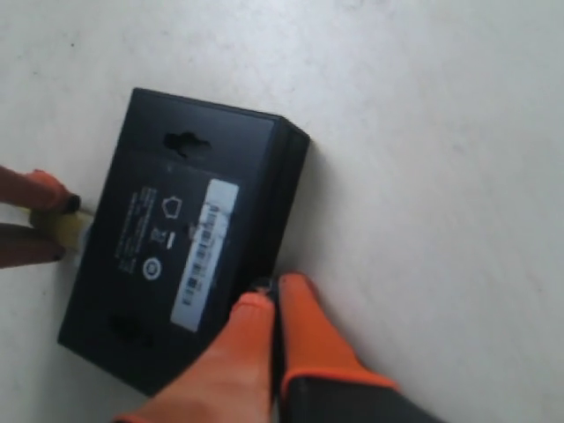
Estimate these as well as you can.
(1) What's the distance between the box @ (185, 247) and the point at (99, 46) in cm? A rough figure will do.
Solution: 10 centimeters
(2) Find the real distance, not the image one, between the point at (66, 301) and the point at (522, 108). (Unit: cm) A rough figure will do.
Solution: 16 centimeters
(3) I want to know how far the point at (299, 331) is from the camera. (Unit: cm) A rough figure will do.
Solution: 9 centimeters
